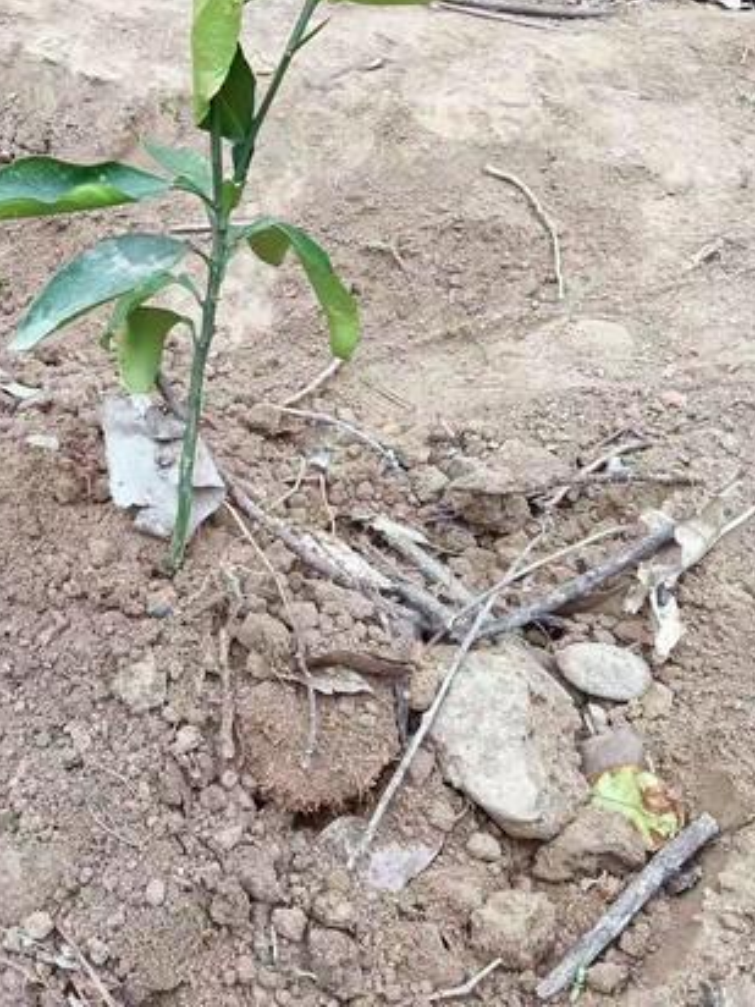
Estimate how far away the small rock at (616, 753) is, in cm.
51.1
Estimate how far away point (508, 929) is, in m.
0.464
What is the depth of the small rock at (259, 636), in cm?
51.0
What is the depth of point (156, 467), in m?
0.549
